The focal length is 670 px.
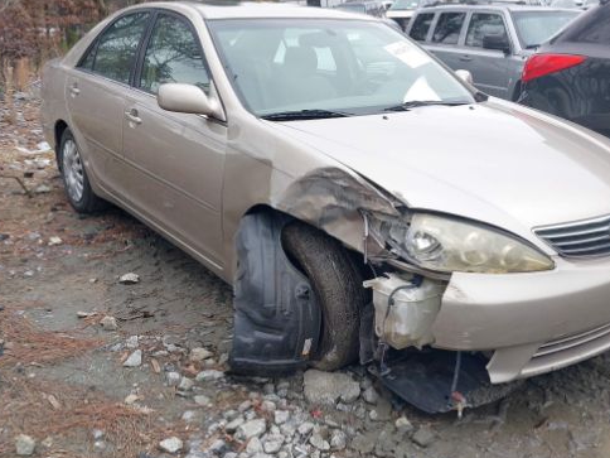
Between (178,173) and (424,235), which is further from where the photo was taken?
(178,173)

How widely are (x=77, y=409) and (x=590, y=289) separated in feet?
6.87

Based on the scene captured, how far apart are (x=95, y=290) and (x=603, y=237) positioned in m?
2.81

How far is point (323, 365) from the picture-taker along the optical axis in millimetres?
2918

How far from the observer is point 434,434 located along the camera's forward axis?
2.63 meters

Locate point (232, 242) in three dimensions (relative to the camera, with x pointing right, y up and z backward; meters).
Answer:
(-0.34, -0.06, -3.18)

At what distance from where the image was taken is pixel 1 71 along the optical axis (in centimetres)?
1043

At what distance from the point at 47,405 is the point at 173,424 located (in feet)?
1.83

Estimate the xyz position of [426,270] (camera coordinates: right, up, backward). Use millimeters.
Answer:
(439, -150, -2395)

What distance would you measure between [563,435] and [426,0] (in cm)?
2581

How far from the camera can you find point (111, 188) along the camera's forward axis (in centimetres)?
444

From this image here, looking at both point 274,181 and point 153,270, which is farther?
point 153,270

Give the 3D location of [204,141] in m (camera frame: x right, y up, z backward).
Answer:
(-0.49, 0.43, -3.29)

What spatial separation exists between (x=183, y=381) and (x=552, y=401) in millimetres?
1592

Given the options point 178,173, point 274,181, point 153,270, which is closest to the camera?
point 274,181

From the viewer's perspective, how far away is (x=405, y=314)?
2.41 m

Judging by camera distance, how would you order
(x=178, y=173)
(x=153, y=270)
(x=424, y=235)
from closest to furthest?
(x=424, y=235) < (x=178, y=173) < (x=153, y=270)

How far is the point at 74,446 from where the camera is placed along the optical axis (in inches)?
102

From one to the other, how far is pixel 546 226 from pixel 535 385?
31.7 inches

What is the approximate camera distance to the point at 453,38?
880cm

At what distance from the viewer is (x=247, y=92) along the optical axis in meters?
3.27

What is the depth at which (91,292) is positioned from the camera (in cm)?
398

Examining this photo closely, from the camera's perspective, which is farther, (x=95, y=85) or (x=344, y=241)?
(x=95, y=85)
